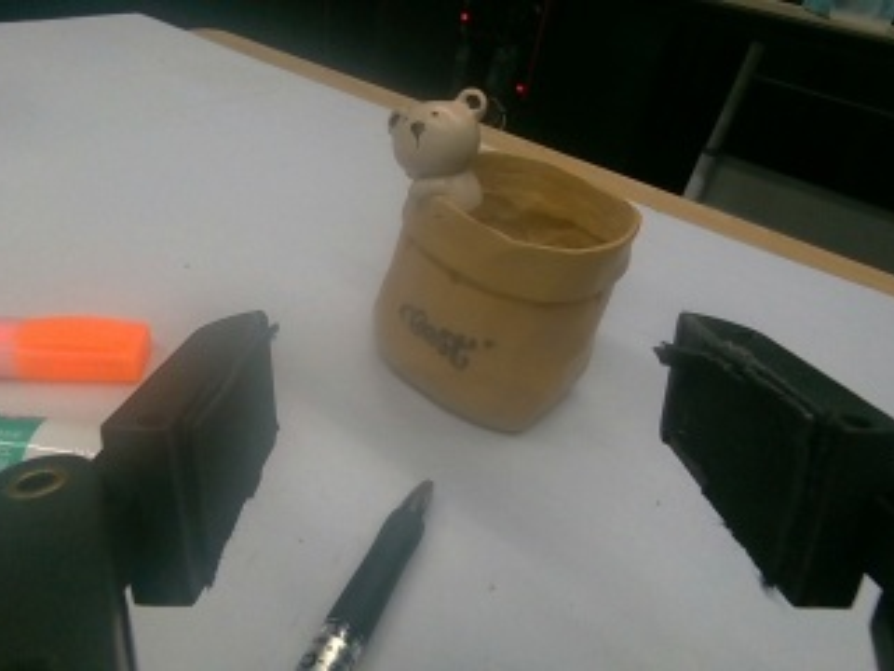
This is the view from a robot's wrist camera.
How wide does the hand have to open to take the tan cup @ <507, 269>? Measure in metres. Approx. 0.072 metres.
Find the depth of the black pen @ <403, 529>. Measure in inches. Approx. 7.0 inches.
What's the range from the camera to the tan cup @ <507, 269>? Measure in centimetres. Approx. 18.4 centimetres.
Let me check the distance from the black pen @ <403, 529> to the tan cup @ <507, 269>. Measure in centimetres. Approx. 8.3 centimetres.
